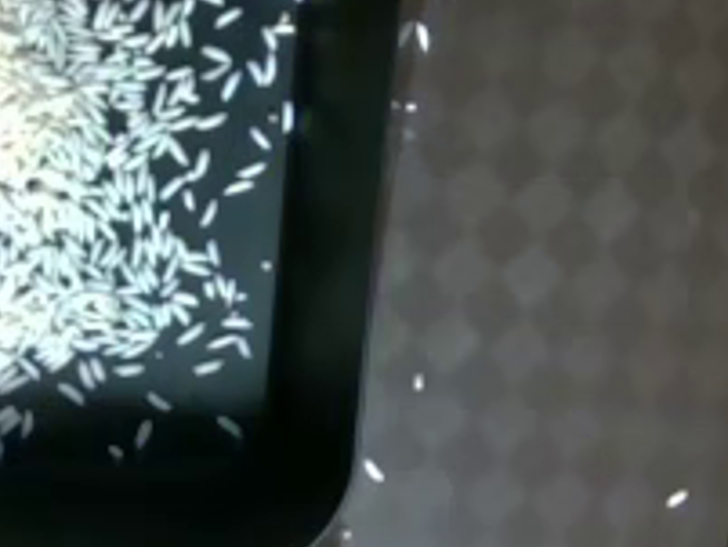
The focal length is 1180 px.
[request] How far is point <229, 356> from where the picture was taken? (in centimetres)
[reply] 26 centimetres from the camera.
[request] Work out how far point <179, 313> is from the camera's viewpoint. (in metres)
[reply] Close to 0.26 metres.
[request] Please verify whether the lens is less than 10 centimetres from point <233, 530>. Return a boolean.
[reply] false
